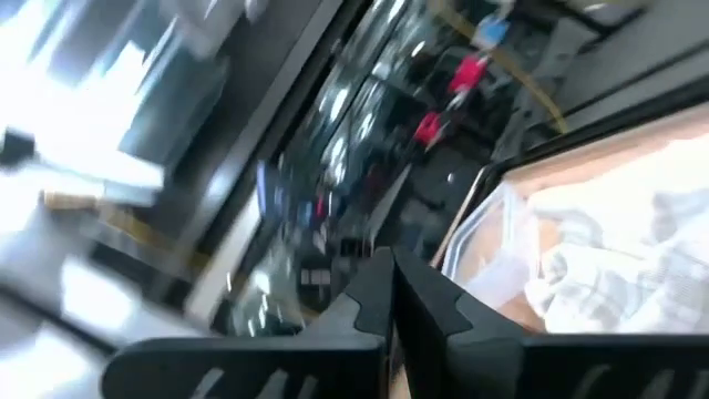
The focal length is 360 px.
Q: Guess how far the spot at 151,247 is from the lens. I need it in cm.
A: 359.0
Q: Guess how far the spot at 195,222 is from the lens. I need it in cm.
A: 362.3
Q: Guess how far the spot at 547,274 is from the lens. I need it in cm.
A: 37.6
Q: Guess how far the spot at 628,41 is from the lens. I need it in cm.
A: 242.4
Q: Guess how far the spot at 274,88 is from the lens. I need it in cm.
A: 374.8
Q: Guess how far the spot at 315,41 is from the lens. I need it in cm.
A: 382.0
